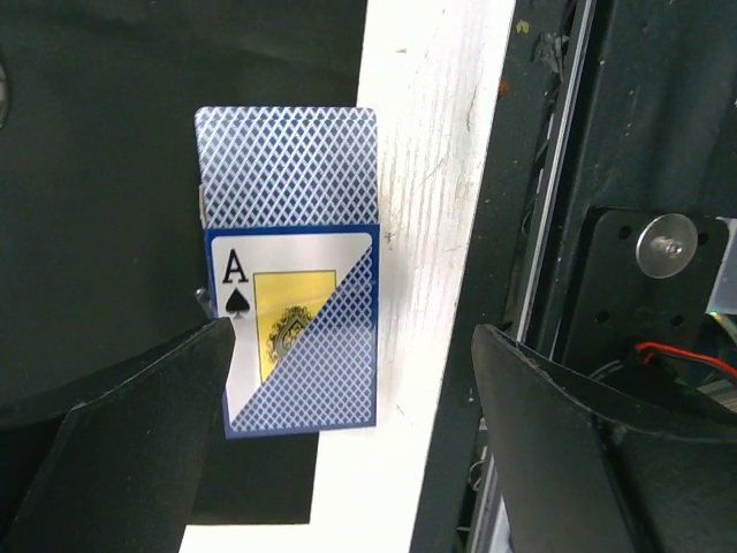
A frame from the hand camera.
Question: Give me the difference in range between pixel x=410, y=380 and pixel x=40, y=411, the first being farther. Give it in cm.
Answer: My estimate is 14.3 cm.

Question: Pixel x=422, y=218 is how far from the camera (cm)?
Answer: Roughly 19.5 cm.

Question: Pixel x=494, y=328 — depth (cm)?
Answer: Estimated at 13.6 cm.

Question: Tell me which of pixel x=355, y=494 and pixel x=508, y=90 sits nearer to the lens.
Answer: Pixel x=508, y=90, I think.

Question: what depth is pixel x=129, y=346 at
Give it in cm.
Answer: Looks like 19.3 cm.

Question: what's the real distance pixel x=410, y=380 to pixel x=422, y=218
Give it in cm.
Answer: Best guess: 7.8 cm.

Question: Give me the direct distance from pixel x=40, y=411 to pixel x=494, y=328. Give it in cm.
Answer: 11.1 cm

